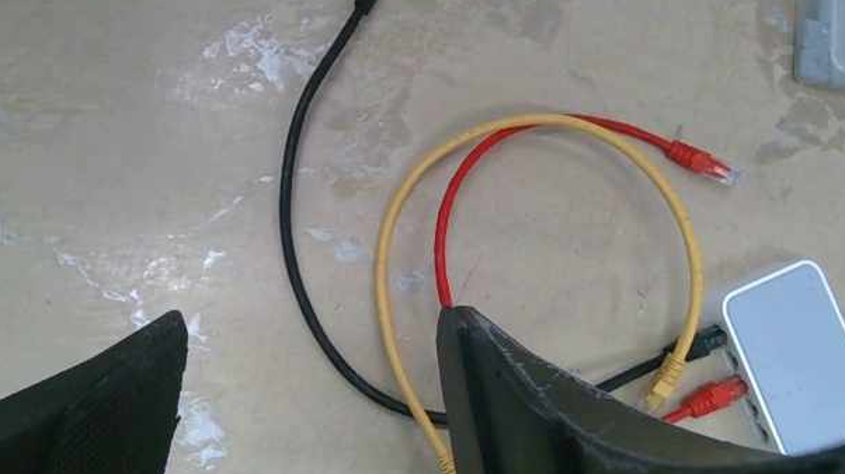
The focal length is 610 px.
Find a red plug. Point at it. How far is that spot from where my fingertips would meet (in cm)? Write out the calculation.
Where the fingertips would meet: pixel (322, 316), depth ≈ 14.8 cm
Red plug: pixel (694, 159), depth ≈ 35.5 cm
Ahead = object depth − fingertip depth = 35.5 − 14.8 = 20.7 cm
Right of the fingertips ≈ 20.9 cm
Down from the fingertips ≈ -5.9 cm
Straight-line distance = √(ahead² + right² + down²) = √(20.7² + 20.9² + (-5.9)²) = 30.0 cm
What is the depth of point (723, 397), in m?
0.34
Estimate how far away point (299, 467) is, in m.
0.32
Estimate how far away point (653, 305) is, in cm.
35.3
